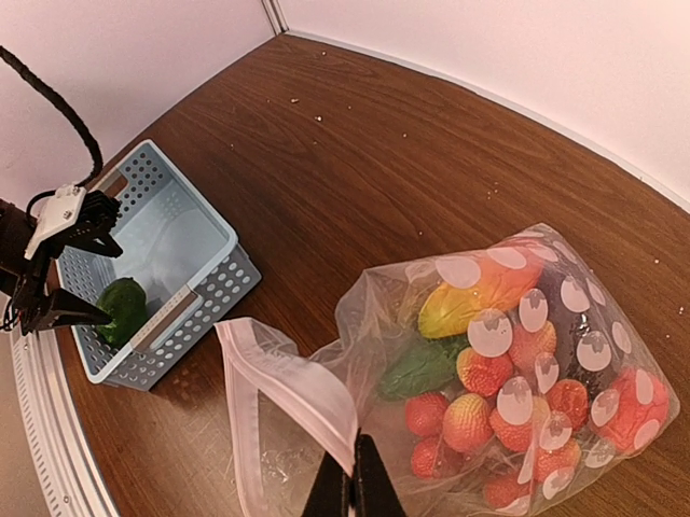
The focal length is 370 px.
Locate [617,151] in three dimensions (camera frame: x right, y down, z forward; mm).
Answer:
(340, -134, 367)

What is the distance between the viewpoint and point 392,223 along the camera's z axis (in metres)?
0.387

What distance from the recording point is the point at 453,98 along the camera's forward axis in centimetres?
47.4

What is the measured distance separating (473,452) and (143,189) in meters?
0.533

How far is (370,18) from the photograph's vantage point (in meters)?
0.545

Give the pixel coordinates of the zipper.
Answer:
(283, 379)

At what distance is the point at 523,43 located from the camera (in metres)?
0.376

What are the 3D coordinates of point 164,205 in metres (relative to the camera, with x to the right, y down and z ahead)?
(-0.274, -0.076, 0.488)

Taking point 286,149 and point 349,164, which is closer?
point 349,164

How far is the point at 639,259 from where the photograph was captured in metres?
0.297

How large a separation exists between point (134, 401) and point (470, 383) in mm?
354

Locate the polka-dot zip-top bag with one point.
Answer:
(539, 354)

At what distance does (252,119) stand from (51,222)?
39.4 centimetres

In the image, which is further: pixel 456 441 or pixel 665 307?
pixel 665 307

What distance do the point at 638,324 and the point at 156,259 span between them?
559mm

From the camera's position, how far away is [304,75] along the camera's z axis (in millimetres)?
591

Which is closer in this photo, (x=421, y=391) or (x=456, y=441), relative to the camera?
(x=456, y=441)

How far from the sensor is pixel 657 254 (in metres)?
0.293

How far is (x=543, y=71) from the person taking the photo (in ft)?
1.256
